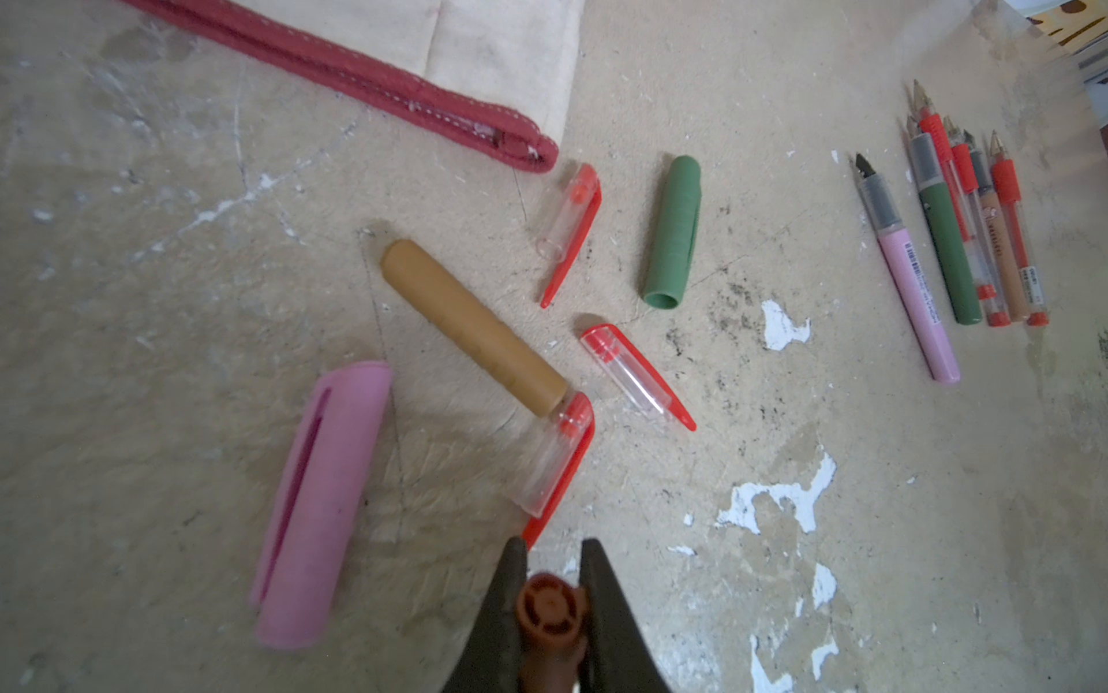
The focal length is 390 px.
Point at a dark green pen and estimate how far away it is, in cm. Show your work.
Pixel: (921, 148)
Edge pixels: (912, 119), (972, 324)
Span in the image = sqrt((972 - 912)^2 + (324 - 119)^2) = 214 px
Physical span ≈ 13.1 cm
Distance = focal length * physical span / span in the image = 390 * 13.1 / 214 = 23.9 cm
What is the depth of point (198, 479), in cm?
8.7
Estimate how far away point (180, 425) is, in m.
0.088
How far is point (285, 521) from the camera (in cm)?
8.8
